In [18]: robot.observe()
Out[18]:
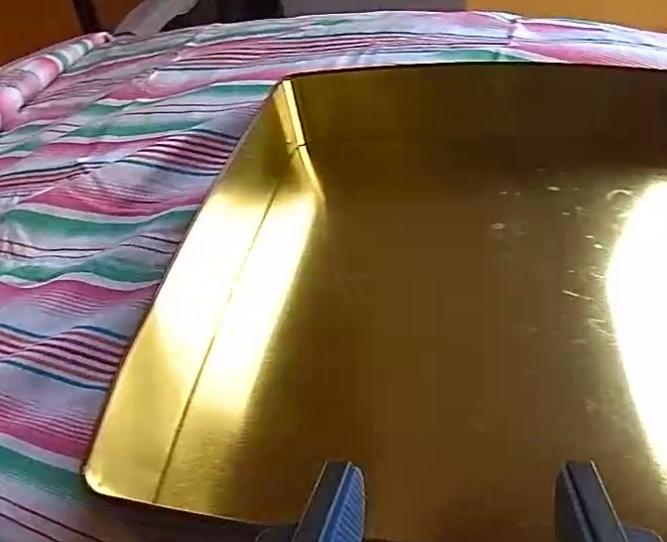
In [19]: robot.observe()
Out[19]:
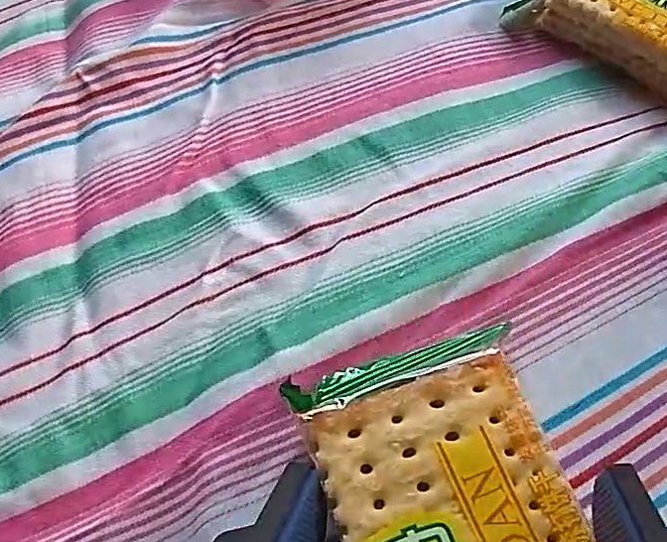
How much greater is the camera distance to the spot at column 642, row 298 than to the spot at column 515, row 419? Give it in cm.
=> about 3.5 cm
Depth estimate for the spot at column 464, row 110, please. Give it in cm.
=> about 18.6 cm
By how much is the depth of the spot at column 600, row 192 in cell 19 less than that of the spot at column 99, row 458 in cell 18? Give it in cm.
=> 3.2 cm
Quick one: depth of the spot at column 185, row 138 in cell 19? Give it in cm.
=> about 18.5 cm
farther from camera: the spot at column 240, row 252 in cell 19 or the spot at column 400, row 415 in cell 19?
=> the spot at column 240, row 252 in cell 19
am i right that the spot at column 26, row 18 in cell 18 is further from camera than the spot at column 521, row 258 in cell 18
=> yes
